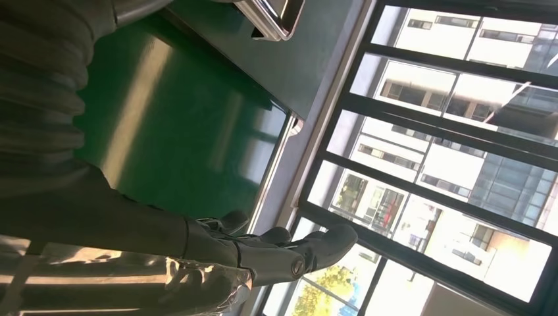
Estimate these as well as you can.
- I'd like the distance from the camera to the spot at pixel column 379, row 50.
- Around 2.64 meters.
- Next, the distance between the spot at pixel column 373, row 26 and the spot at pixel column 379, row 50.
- Around 0.22 meters.
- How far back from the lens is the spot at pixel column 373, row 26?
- Around 2.60 meters.
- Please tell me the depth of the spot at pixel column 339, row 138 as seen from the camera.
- Around 2.76 meters.
